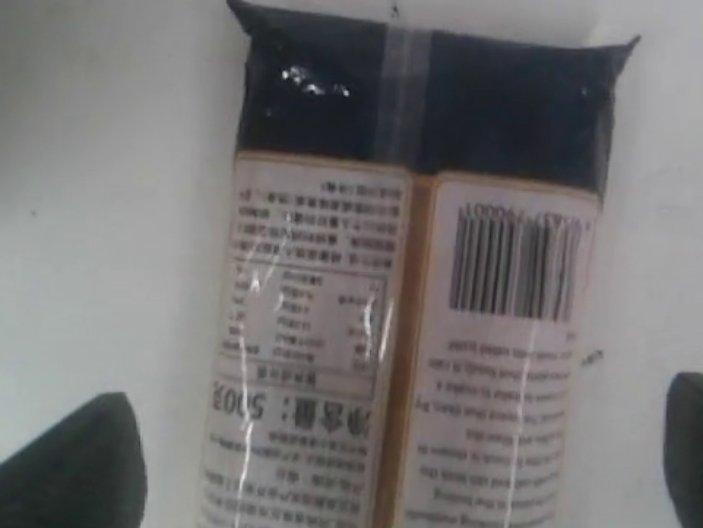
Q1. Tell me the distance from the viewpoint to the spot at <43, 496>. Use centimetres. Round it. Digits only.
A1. 9

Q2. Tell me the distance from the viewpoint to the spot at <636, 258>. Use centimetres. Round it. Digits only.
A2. 19

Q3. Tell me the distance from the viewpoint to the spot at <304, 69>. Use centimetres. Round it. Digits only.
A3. 15

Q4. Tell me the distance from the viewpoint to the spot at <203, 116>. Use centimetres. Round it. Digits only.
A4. 18

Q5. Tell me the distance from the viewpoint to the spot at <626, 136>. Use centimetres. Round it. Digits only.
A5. 18

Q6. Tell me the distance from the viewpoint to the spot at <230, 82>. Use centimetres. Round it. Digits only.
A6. 18

